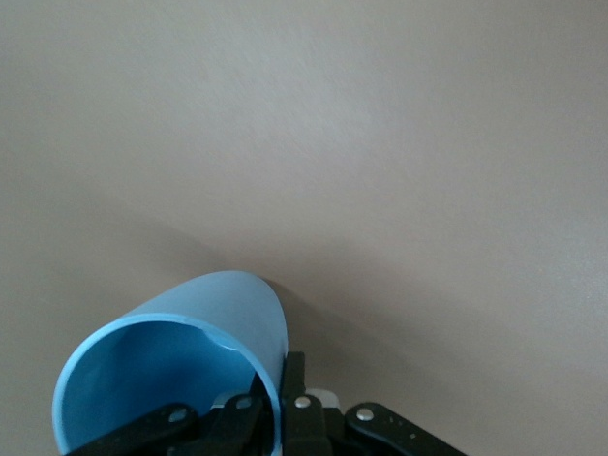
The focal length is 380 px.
Find the depth of the spot at pixel (52, 47). (in m)
0.231 m
what is distance of the blue cup located at (177, 369) to the camera
(in m)
0.184 m
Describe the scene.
A light blue cup is held by a black gripper at the bottom of the view. Behind it is a plain beige-grey surface with soft shadows. Nothing else is in view.
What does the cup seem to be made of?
It looks like it's made of plastic.
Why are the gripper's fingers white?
They're black, not white.
